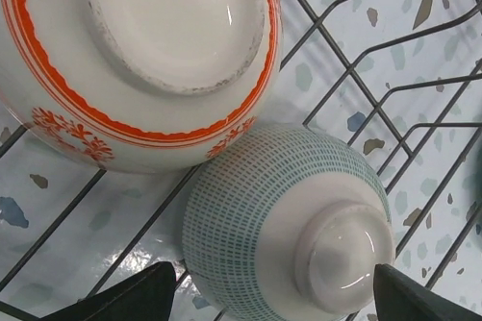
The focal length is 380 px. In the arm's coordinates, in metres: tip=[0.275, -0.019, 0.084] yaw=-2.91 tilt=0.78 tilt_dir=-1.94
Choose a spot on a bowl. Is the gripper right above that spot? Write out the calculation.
Bowl: pixel (289, 234)
Where the gripper would land: (271, 269)
Error right in the image ≈ 0.007 m
Error up in the image ≈ 0.015 m
Image right, in the arm's axes = (cos(yaw), sin(yaw)) = (cos(-2.91), sin(-2.91)) = (-0.973, -0.230)
Image up, in the arm's axes = (-sin(yaw), cos(yaw)) = (0.230, -0.973)
Move = error right * image right + error up * image up = 0.007 * (-0.973, -0.230) + 0.015 * (0.230, -0.973) = (-0.003, -0.016) m
Target = tip + move = (0.275, -0.019) + (-0.003, -0.016) = (0.272, -0.035) m
Length of the move = sqrt((-0.003)^2 + (-0.016)^2) = 0.016 m
Lined up (within 0.02 m)? 0.016 < 0.02, so yes
